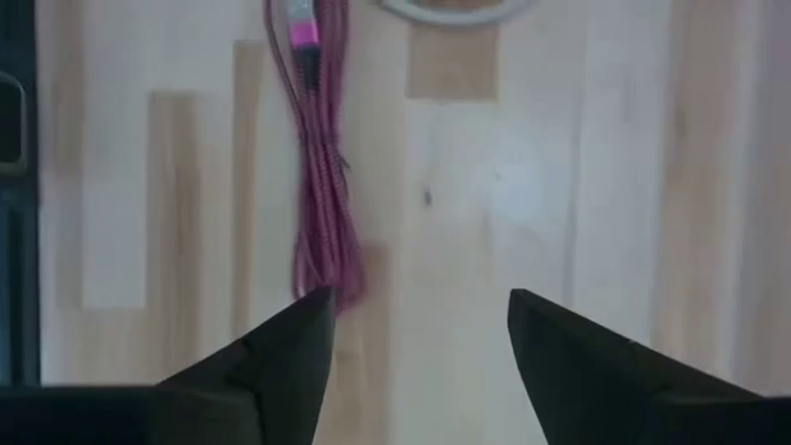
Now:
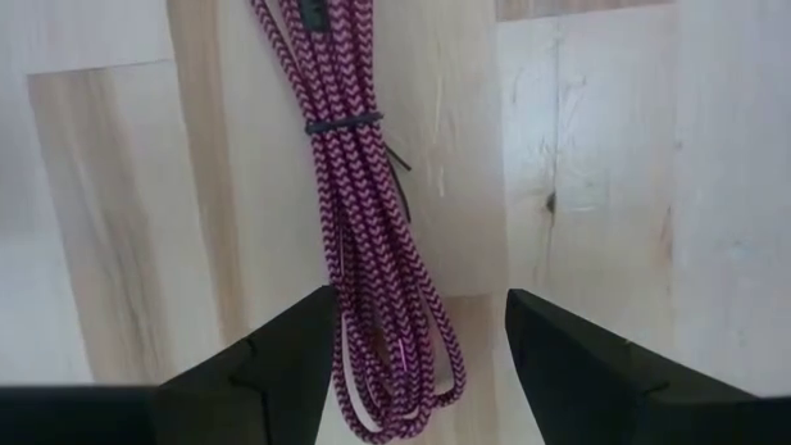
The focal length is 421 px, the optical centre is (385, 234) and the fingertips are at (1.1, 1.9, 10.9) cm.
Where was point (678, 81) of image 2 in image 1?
[496, 142]
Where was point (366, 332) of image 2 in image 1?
[315, 255]
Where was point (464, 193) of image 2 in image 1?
[381, 186]
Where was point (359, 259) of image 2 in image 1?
[317, 215]
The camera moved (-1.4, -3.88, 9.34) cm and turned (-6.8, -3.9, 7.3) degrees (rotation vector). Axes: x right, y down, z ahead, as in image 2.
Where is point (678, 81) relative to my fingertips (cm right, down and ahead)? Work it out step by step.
Same point in image 1: (496, 142)
Lens distortion: small
Corrected for the turn = (496, 142) rotated by (6.8, 3.9, -7.3) degrees = (515, 69)
Disparity in x = 515 - 678 = -163 px
Pixels from centre = 515 - 385 = 130 px
Depth = (focal length × move right - pixels from centre × move ahead) / disparity = (421 × (-1.4) - 130 × 9.34) / (-163) = (-589.4 - 1214.2) / (-163) = -1803.6 / (-163) = 11.1 cm
Right of the camera = (x - centre x) × depth / focal length = (678 - 385) × 11.1 / 421 = 7.7 cm
Down from the camera = (y - centre y) × depth / focal length = (81 - 234) × 11.1 / 421 = -4.0 cm
From the fingertips = (right, down, depth) - fingertips = (7.7, -4.0, 11.1) - (1.1, 1.9, 10.9) = (6.6, -5.9, 0.2) cm
Between the fingers? no
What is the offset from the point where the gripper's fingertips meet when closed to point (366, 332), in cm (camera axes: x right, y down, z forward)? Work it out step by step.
Same point in image 1: (315, 255)
Lens distortion: small
Corrected for the turn = (315, 255) rotated by (6.8, 3.9, -7.3) degrees = (344, 212)
Disparity in y = 212 - 332 = -120 px
Pixels from centre = 212 - 234 = -22 px
Depth = (focal length × move down - pixels from centre × move ahead) / disparity = (421 × (-3.88) - (-22) × 9.34) / (-120) = (-1633.48 - (-205.48)) / (-120) = -1428 / (-120) = 11.9 cm
Right of the camera = (x - centre x) × depth / focal length = (366 - 385) × 11.9 / 421 = -0.5 cm
Down from the camera = (y - centre y) × depth / focal length = (332 - 234) × 11.9 / 421 = 2.8 cm
From the fingertips = (right, down, depth) - fingertips = (-0.5, 2.8, 11.9) - (1.1, 1.9, 10.9) = (-1.6, 0.9, 1.0) cm
Between the fingers? maybe
